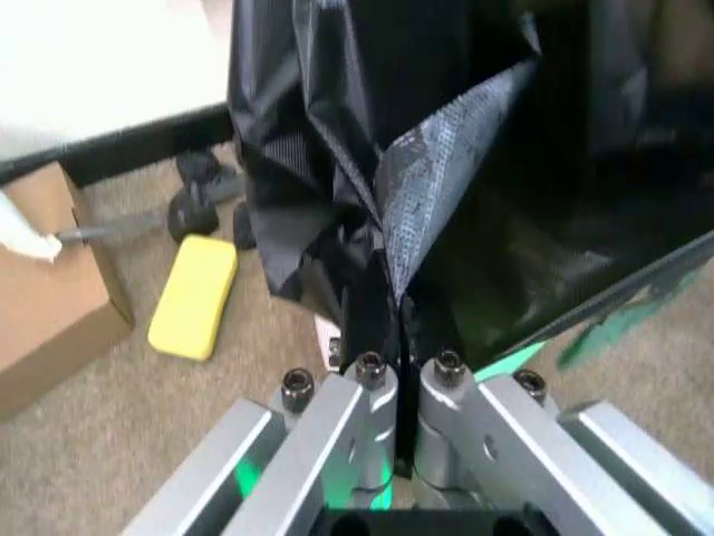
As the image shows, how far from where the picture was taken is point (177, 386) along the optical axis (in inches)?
16.09

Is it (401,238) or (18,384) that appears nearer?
(401,238)

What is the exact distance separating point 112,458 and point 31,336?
0.12m

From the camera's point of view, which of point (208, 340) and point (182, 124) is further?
point (182, 124)

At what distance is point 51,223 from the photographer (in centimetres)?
41.9

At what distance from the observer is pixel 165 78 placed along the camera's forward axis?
1.538ft

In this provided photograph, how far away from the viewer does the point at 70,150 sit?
0.48 meters

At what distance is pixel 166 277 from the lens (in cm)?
46.2

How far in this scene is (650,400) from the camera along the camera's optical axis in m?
0.42

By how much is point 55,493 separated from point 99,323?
129 millimetres

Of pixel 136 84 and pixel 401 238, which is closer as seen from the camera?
pixel 401 238

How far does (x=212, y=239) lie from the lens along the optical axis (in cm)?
45.2

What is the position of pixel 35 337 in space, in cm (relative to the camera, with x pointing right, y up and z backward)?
(-32.3, -5.2, -36.6)

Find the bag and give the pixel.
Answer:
[446, 168]

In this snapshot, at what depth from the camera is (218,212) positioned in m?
0.50

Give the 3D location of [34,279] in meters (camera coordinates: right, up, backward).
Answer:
(-0.345, -0.008, -0.389)

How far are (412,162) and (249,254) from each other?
15.81 inches

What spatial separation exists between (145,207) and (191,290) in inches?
6.25
